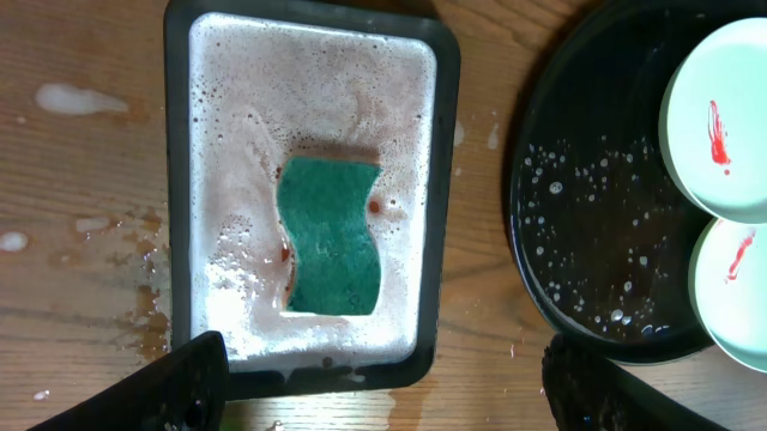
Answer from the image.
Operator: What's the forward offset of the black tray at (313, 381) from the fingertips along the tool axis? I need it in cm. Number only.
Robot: 14.2
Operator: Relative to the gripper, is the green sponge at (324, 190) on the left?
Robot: Yes.
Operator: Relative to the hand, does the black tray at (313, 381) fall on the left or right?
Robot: left
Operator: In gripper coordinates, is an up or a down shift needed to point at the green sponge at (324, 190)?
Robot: down
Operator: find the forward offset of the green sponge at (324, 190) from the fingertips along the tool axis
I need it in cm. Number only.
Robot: 18.1
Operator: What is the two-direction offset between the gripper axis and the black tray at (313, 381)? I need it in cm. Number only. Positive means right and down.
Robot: [-5.7, 17.4]
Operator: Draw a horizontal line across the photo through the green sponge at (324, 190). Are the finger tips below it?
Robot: Yes.
